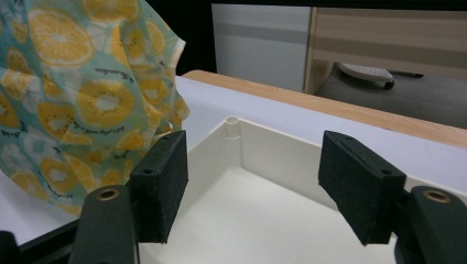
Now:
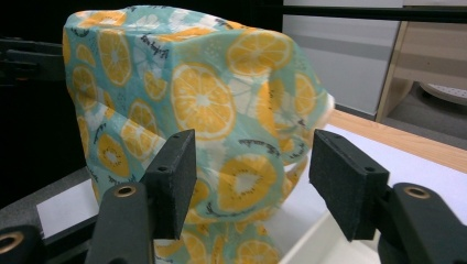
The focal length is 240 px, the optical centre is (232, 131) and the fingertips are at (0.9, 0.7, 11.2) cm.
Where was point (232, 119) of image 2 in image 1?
[90, 54]
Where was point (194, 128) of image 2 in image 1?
[50, 56]
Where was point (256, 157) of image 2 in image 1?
[112, 82]
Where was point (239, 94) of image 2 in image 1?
[96, 36]
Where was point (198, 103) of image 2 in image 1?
[54, 39]
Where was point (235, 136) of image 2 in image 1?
[91, 66]
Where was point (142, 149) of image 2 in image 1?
[19, 89]
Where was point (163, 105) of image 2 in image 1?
[28, 45]
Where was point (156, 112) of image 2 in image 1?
[26, 54]
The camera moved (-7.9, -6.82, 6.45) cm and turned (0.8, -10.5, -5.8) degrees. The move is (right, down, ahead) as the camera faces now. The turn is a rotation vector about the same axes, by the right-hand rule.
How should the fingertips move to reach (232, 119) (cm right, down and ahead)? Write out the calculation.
Same point in image 1: (90, 54)
Lens distortion: small
With the camera's turn undone = (90, 54) rotated by (-0.8, 10.5, 5.8) degrees = (152, 53)
Disparity in x = 152 − 232 = -80 px
Pixels from centre = 152 − 232 = -80 px
Depth = (focal length × move right − pixels from centre × move ahead) ÷ disparity = (240 × (-7.9) − (-80) × 6.45) ÷ (-80) = (-1896 − (-516)) ÷ (-80) = -1380 ÷ (-80) = 17.2 cm
Right of the camera = (x − centre x) × depth ÷ focal length = (232 − 232) × 17.2 ÷ 240 = 0.0 cm
Down from the camera = (y − centre y) × depth ÷ focal length = (119 − 131) × 17.2 ÷ 240 = -0.9 cm
From the fingertips = (right, down, depth) − fingertips = (0.0, -0.9, 17.2) − (0.9, 0.7, 11.2) = (-0.9, -1.6, 6.0) cm
Would the fingertips close on that exact spot? no
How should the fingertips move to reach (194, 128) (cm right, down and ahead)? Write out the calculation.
Same point in image 1: (50, 56)
Lens distortion: small
With the camera's turn undone = (50, 56) rotated by (-0.8, 10.5, 5.8) degrees = (119, 53)
Disparity in x = 119 − 194 = -75 px
Pixels from centre = 119 − 232 = -113 px
Depth = (focal length × move right − pixels from centre × move ahead) ÷ disparity = (240 × (-7.9) − (-113) × 6.45) ÷ (-75) = (-1896 − (-728.85)) ÷ (-75) = -1167.15 ÷ (-75) = 15.6 cm
Right of the camera = (x − centre x) × depth ÷ focal length = (194 − 232) × 15.6 ÷ 240 = -2.5 cm
Down from the camera = (y − centre y) × depth ÷ focal length = (128 − 131) × 15.6 ÷ 240 = -0.2 cm
From the fingertips = (right, down, depth) − fingertips = (-2.5, -0.2, 15.6) − (0.9, 0.7, 11.2) = (-3.4, -0.9, 4.4) cm
Would the fingertips close on that exact spot? no
